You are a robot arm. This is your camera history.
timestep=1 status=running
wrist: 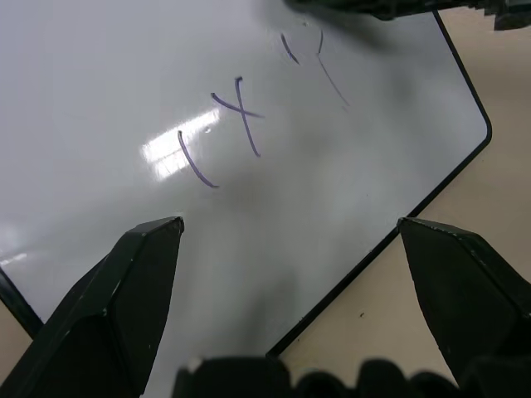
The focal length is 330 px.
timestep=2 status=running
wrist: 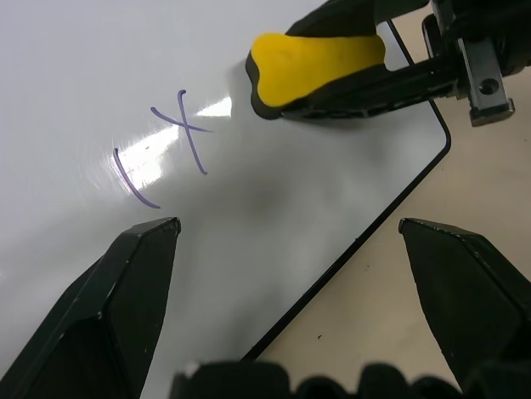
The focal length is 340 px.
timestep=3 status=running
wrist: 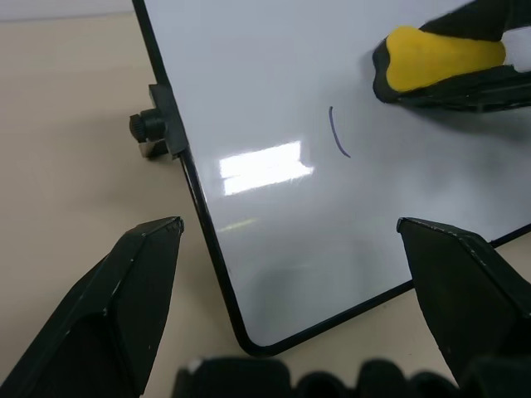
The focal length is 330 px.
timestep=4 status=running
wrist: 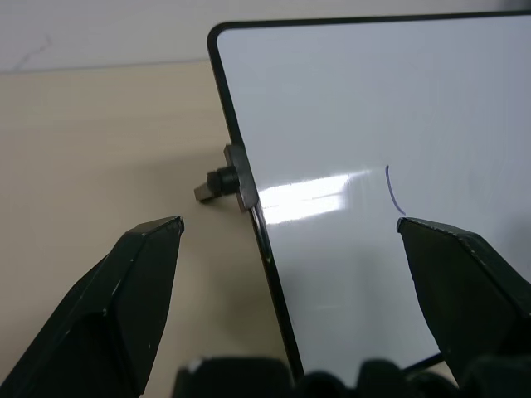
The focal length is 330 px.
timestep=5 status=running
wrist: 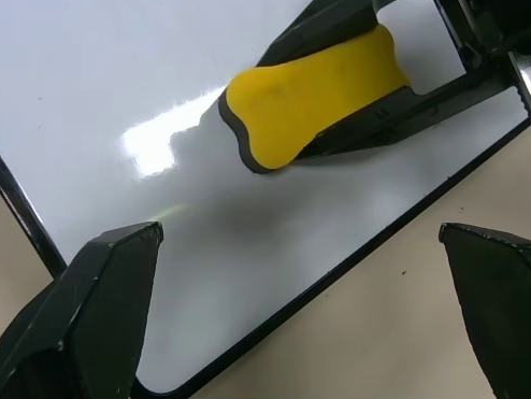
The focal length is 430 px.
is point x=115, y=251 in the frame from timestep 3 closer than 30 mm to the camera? No.
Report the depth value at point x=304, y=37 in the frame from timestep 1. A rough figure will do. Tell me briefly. 169 mm from the camera.
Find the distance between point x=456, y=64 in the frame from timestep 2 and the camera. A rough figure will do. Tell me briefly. Depth: 132 mm.
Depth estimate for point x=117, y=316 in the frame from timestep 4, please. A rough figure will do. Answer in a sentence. It's about 62 mm away.
